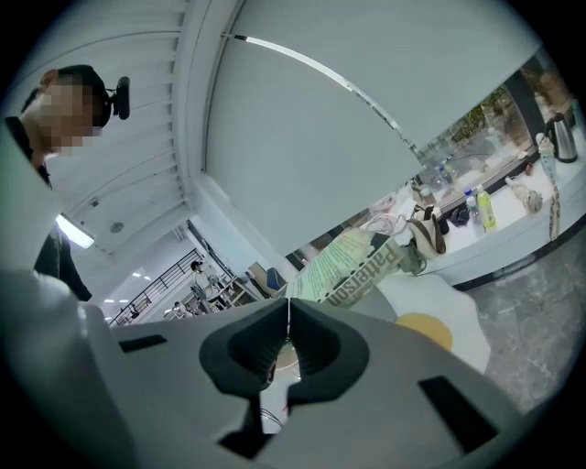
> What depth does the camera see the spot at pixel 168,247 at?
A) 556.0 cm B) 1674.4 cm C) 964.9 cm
A) 556.0 cm
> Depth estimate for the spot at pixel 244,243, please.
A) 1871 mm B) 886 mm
A) 1871 mm
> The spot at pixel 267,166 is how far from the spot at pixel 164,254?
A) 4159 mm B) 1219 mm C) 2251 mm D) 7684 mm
D) 7684 mm
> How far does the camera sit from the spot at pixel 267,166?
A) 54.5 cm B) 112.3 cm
B) 112.3 cm
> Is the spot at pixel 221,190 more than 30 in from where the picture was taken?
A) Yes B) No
A) Yes
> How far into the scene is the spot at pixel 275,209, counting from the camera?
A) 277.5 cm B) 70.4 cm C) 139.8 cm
C) 139.8 cm
